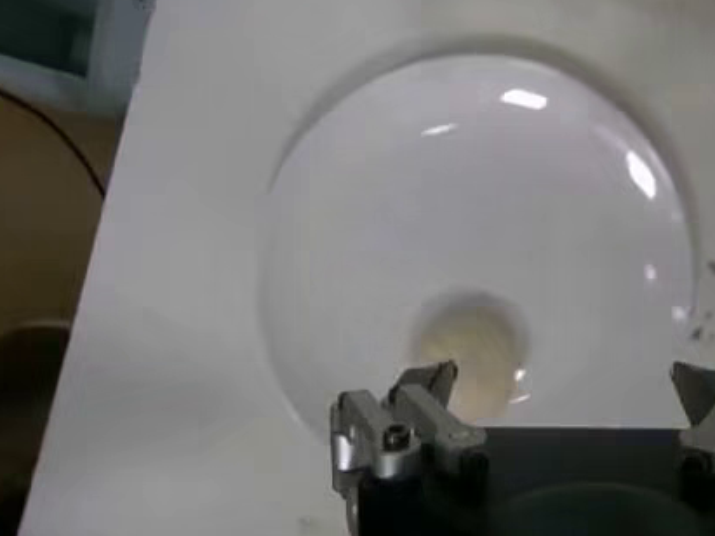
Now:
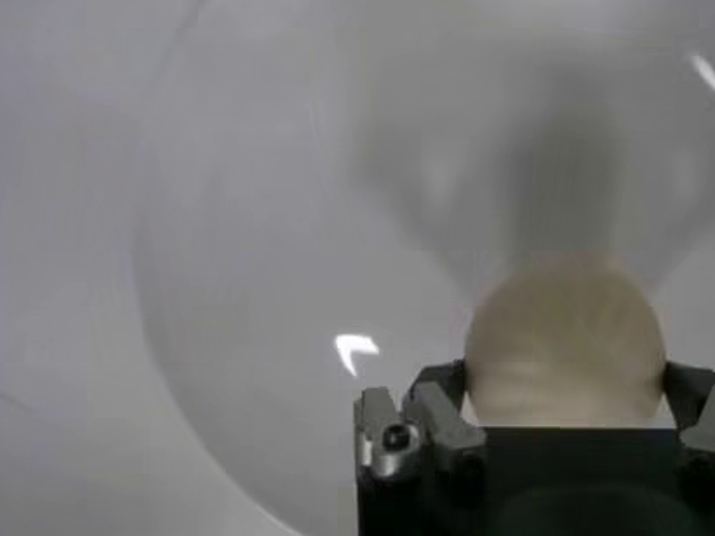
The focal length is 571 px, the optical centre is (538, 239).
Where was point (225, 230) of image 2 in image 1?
[311, 241]
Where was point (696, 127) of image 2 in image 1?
[624, 238]
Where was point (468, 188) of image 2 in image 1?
[470, 246]
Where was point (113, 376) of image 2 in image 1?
[216, 318]
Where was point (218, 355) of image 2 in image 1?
[288, 319]
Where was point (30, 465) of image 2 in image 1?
[150, 363]
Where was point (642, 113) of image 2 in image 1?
[592, 222]
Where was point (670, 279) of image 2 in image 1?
[587, 331]
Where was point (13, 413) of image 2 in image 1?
[148, 327]
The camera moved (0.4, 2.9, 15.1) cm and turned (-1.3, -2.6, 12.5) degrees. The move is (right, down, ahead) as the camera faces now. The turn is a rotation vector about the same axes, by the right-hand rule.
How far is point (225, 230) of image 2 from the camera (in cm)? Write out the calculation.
Match in image 1: (311, 241)
Lens distortion: small
Without the rotation = (311, 241) rotated by (1.3, 2.6, -12.5) degrees = (345, 274)
Shift in x = 345 - 225 = 120 px
Pixels from centre = 345 - 538 = -193 px
Depth = (focal length * move right - pixels from centre * move ahead) / shift = (571 * 0.4 - (-193) * 15.1) / 120 = (228.4 - (-2914.3)) / 120 = 3142.7 / 120 = 26.2 cm
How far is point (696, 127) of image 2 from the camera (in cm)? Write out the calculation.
Match in image 1: (624, 238)
Lens distortion: small
Without the rotation = (624, 238) rotated by (1.3, 2.6, -12.5) degrees = (647, 203)
Shift in y = 203 - 127 = 76 px
Pixels from centre = 203 - 239 = -36 px
Depth = (focal length * move down - pixels from centre * move ahead) / shift = (571 * 2.9 - (-36) * 15.1) / 76 = (1655.9 - (-543.6)) / 76 = 2199.5 / 76 = 28.9 cm
